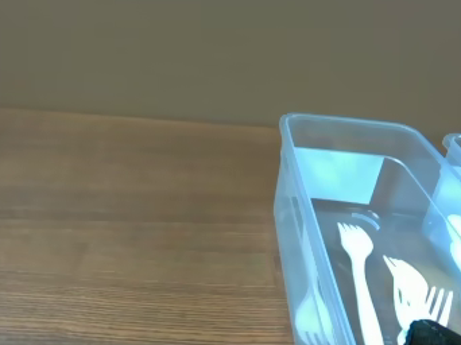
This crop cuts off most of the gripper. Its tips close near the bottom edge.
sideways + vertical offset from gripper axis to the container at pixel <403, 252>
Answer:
right by 18.7 centimetres / down by 16.2 centimetres
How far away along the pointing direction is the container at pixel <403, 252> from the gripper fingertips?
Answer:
around 26.6 centimetres
